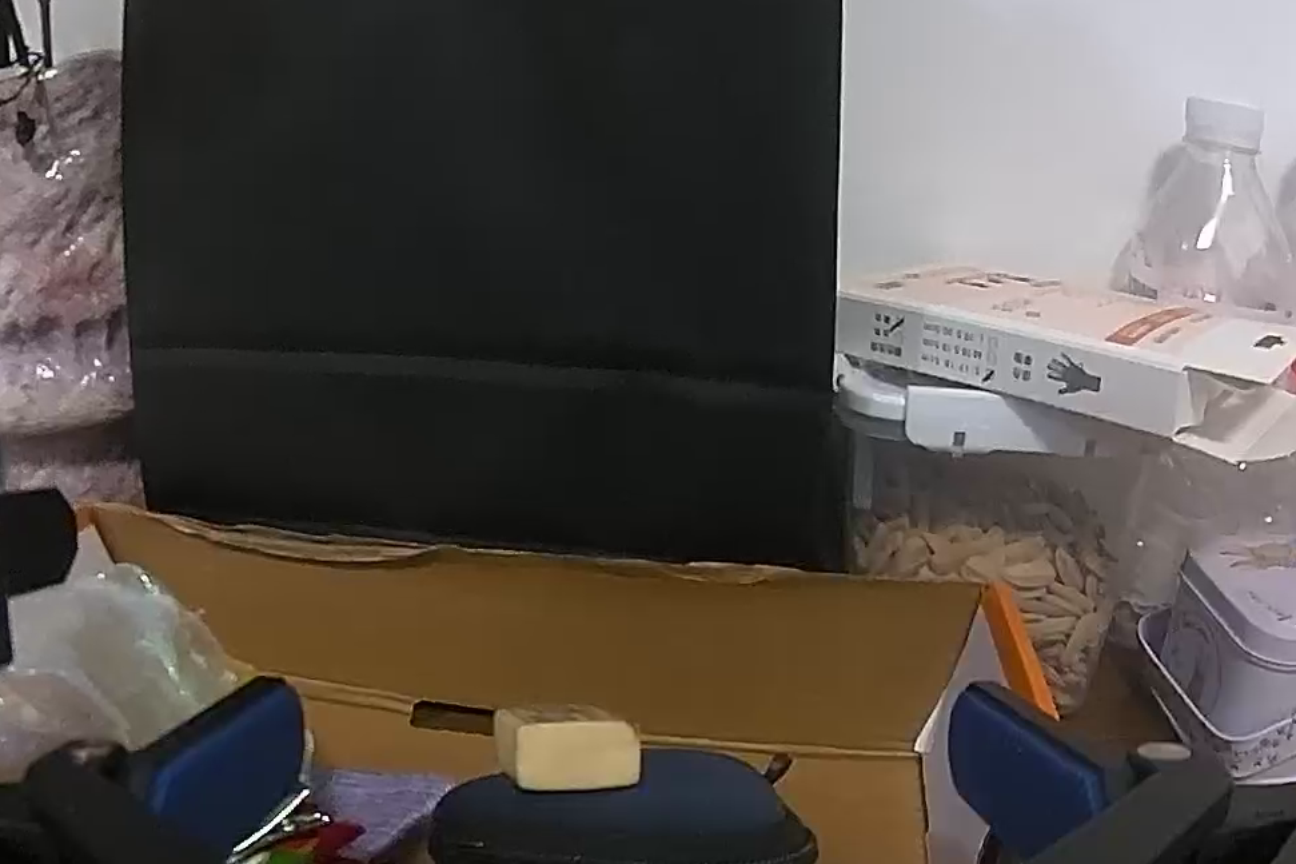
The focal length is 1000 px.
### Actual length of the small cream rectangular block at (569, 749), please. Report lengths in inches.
about 1.0 in

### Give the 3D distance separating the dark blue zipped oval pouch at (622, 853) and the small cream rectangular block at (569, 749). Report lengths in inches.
about 0.8 in

